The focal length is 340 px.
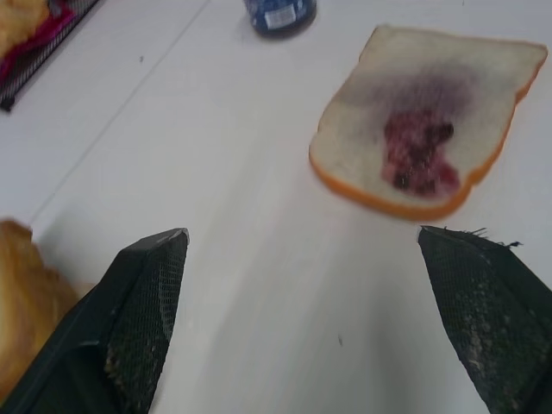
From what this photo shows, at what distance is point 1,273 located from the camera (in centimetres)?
19.3

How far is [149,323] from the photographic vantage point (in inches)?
2.87

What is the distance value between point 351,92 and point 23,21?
1.281 ft

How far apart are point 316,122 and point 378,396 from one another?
0.559 ft

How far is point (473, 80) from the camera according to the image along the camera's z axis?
0.670ft

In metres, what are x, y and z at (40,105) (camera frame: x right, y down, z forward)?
(-0.256, -0.112, 0.364)

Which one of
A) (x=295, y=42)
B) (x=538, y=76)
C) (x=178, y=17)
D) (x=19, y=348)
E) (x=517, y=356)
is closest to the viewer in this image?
(x=517, y=356)

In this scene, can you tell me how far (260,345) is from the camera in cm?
18.0

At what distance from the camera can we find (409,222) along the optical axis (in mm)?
188

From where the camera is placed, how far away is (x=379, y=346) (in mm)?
162

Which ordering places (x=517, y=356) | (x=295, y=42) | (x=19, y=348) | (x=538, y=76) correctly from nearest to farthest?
(x=517, y=356) → (x=19, y=348) → (x=538, y=76) → (x=295, y=42)

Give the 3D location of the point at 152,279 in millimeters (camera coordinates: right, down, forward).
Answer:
(-27, 15, 75)

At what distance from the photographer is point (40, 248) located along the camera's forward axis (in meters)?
0.263

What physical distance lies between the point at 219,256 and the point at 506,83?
7.83 inches

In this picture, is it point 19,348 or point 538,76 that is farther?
point 538,76

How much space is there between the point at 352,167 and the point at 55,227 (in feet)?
0.767

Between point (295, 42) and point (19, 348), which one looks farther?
point (295, 42)

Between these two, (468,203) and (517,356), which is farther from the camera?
(468,203)

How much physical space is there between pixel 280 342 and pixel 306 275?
3.8 centimetres

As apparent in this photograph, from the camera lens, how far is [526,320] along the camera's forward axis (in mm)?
61

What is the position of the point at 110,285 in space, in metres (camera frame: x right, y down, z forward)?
(-0.032, 0.015, 0.066)

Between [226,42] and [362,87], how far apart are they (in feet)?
0.509

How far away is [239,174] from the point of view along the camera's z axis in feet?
0.780
